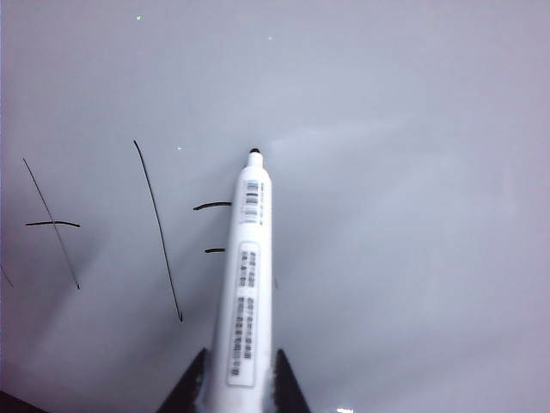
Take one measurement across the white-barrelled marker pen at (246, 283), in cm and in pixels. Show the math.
Physical size ≈ 1.3 cm
Edge pixels: (224, 281), (272, 287)
Apparent size = √((272 - 224)² + (287 - 281)²) = 48 px
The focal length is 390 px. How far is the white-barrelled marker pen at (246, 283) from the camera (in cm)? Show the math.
Depth = focal length × physical size / apparent size = 390 × 1.3 / 48 = 10.6 cm
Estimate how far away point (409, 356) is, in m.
0.200
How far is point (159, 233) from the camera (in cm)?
23.4
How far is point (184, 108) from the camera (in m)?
0.185
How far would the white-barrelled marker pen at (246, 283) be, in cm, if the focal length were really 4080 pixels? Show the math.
Depth = focal length × physical size / apparent size = 4080 × 1.3 / 48 = 110.5 cm
